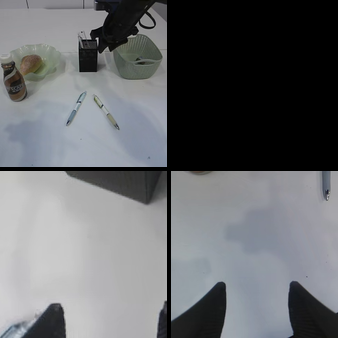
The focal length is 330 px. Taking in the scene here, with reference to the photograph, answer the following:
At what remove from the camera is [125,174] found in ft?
0.643

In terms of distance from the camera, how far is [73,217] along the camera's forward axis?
273mm

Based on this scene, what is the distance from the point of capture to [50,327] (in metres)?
0.098

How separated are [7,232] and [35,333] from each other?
198 millimetres

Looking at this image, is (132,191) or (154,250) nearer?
(132,191)

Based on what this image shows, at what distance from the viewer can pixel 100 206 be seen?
10.58 inches

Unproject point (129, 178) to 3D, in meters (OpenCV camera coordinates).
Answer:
(0.028, -0.046, 0.201)

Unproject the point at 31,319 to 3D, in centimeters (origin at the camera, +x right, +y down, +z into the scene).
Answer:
(-4.1, 5.1, 27.5)

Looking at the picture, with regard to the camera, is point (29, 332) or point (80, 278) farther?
point (80, 278)

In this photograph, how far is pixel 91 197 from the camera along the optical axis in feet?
0.887

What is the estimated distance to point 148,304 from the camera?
25.8 cm

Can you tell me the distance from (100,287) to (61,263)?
0.036 meters

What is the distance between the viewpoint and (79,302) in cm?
26.8

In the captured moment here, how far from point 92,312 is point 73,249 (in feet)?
0.172

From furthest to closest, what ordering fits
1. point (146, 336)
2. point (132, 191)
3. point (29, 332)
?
point (146, 336), point (132, 191), point (29, 332)

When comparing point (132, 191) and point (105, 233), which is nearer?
point (132, 191)

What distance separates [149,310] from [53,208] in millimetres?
112

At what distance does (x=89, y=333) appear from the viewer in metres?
0.266

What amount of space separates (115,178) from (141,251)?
0.225ft

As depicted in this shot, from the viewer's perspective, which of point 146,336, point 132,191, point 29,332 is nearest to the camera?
point 29,332

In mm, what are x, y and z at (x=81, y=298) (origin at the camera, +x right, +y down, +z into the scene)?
(-1, 35, 268)

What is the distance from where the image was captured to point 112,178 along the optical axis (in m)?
0.221
